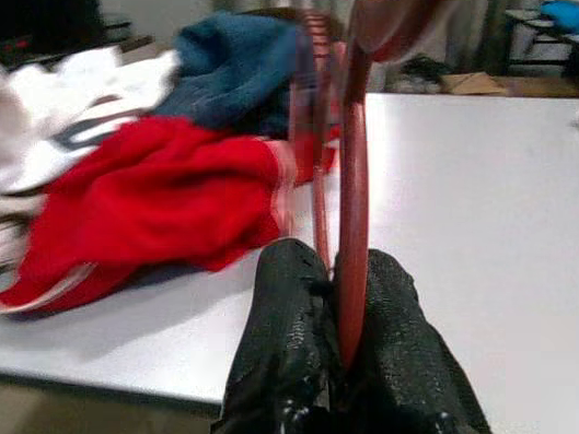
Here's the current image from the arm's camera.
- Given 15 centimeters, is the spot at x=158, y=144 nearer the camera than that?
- no
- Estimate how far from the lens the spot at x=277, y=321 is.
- roughly 6.4 centimeters
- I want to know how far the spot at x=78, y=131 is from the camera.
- roughly 39.0 centimeters
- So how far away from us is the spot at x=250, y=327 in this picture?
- roughly 6.7 centimeters
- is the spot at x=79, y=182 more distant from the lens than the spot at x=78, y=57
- no
